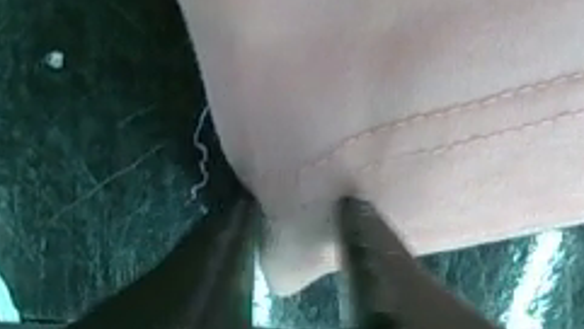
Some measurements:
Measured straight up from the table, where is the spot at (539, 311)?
0.000 m
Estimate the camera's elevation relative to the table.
0.118 m
